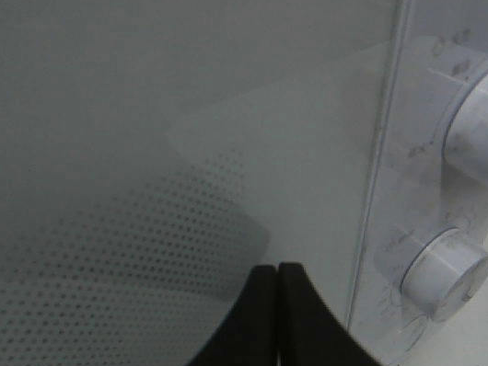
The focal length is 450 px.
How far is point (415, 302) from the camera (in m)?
0.19
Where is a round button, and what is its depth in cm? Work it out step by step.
Position in the image: (447, 274)
Endpoints: (419, 308), (472, 241)
Span in pixels = sqrt((472 - 419)^2 + (308 - 241)^2) = 85 px
Physical span ≈ 3.4 cm
Depth = focal length * physical span / span in pixels = 450 * 3.4 / 85 = 18.0 cm
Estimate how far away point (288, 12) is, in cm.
9.2
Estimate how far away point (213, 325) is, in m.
0.13
